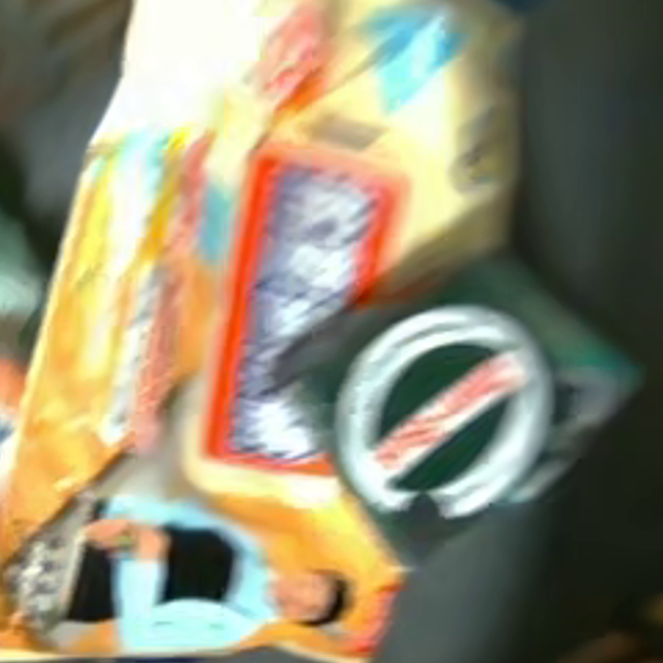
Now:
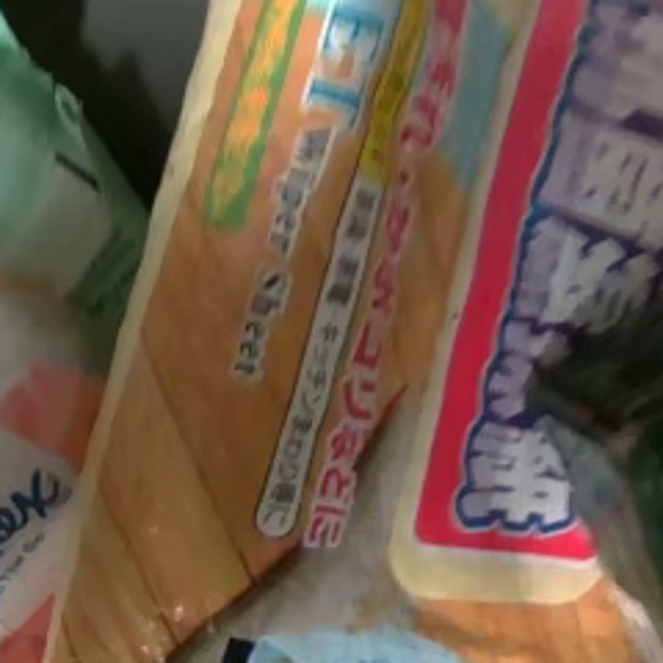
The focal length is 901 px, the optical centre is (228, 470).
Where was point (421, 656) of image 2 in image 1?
[212, 522]
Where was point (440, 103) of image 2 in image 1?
[188, 231]
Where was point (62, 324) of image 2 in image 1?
[6, 342]
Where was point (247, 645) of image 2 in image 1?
[104, 505]
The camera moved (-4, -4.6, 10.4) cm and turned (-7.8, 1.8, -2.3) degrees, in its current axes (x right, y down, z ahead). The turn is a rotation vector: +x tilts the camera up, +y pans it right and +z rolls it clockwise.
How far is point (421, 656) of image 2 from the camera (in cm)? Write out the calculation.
Same point in image 1: (212, 522)
Lens distortion: small
Without the rotation = (212, 522) rotated by (7.8, -1.8, 2.3) degrees = (184, 398)
Parallax in y = 398 - 656 = -258 px
Pixels from centre = 398 - 470 = -72 px
Depth = (focal length * move down - pixels from centre * move ahead) / parallax = (901 * (-4.6) - (-72) * 10.4) / (-258) = (-4144.6 - (-748.8)) / (-258) = -3395.8 / (-258) = 13.2 cm
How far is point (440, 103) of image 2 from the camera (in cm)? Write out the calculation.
Same point in image 1: (188, 231)
Lens distortion: small
Without the rotation = (188, 231) rotated by (7.8, -1.8, 2.3) degrees = (170, 91)
Parallax in x = 170 - 440 = -270 px
Pixels from centre = 170 - 228 = -58 px
Depth = (focal length * move right - pixels from centre * move ahead) / parallax = (901 * (-4) - (-58) * 10.4) / (-270) = (-3604 - (-603.2)) / (-270) = -3000.8 / (-270) = 11.1 cm
